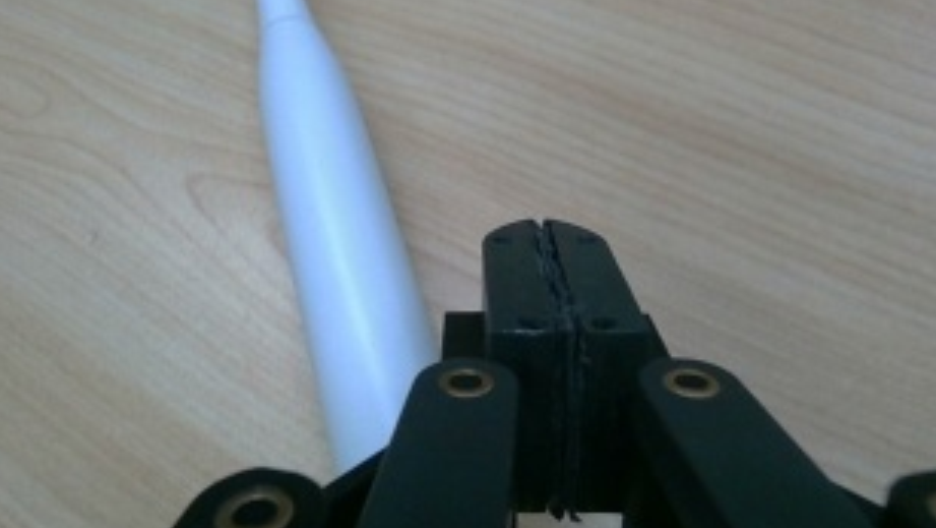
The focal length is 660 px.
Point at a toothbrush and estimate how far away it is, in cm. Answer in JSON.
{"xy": [336, 218], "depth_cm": 14.3}
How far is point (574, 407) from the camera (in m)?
0.08
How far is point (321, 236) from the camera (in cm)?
14.2
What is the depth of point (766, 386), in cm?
14.2
